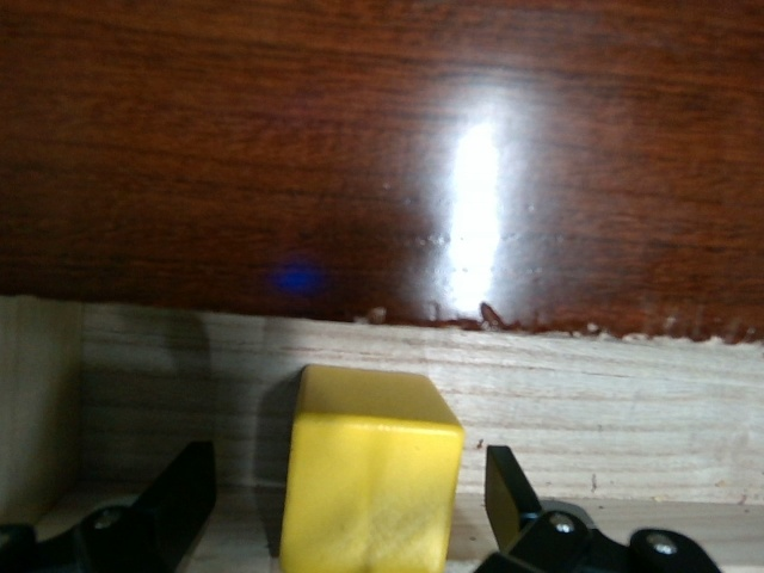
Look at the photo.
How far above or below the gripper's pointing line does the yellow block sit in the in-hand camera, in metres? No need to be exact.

up 0.02 meters

